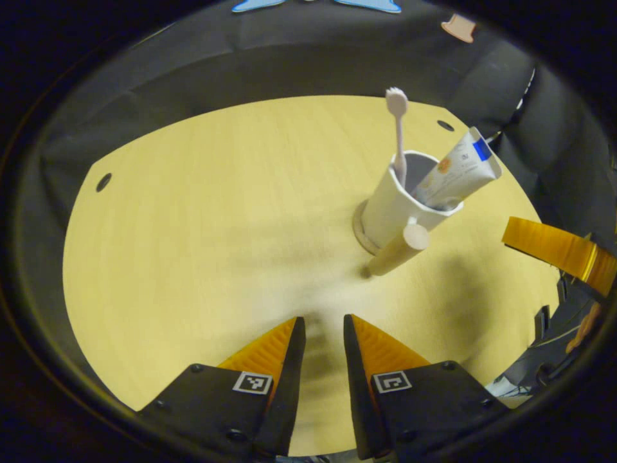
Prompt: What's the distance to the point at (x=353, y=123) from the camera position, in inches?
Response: ~13.7 in

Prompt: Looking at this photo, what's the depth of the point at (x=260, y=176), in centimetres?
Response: ~27.6 cm

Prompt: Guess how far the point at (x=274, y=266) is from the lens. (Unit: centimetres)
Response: ~22.0 cm

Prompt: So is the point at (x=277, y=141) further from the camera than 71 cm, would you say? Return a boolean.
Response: false

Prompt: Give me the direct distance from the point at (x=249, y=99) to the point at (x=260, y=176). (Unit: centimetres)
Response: ~29.1 cm

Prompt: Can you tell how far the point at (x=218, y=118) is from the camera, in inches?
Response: ~13.6 in

